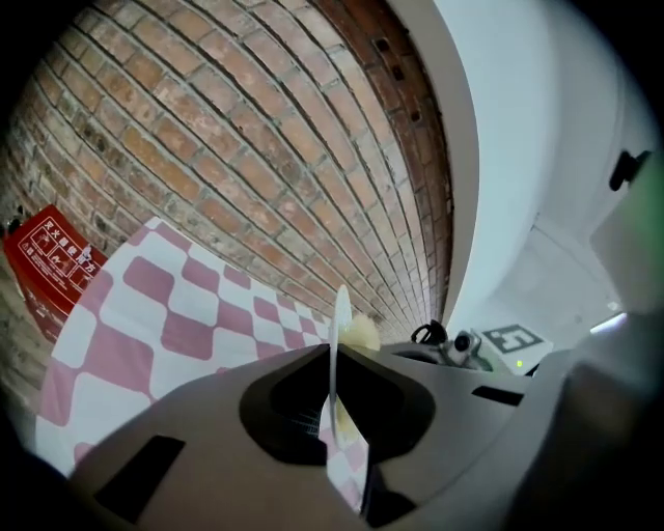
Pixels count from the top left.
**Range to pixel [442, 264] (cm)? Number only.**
79.0

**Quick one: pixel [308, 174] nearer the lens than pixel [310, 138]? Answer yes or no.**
No.

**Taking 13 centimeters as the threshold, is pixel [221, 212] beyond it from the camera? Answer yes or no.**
Yes.

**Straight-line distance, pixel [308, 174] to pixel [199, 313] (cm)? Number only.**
35.3

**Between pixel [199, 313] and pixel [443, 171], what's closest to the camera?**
pixel [199, 313]

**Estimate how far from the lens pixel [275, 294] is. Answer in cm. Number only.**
47.7

